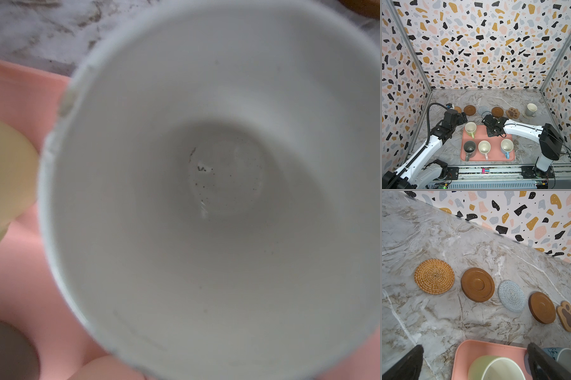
1. Depth of the surface at (37, 290) from the viewer? Roughly is fine. Don't use digits.
eighteen centimetres
2. From the camera's point of view, is the surface at (17, 202) or the surface at (83, 354) farther away?
the surface at (83, 354)
3. Which of the surface at (20, 321) and the surface at (34, 31) is the camera farther from?
the surface at (20, 321)
4. Find the real distance, not the image one, between the surface at (17, 202) and the surface at (83, 354). Roughly is fine. Don't use digits.
twelve centimetres
5. In this picture, how far from the camera is the surface at (52, 56)? Roughly is fine. Don't use digits.
sixteen centimetres
6. How far away does the surface at (31, 15) sit from the point where this was shot? Roughly is fine. Don't use digits.
sixteen centimetres
7. Find the real distance, not the image one, between the surface at (34, 31) and the surface at (20, 321). Roughly is fine. Don't use digits.
nineteen centimetres
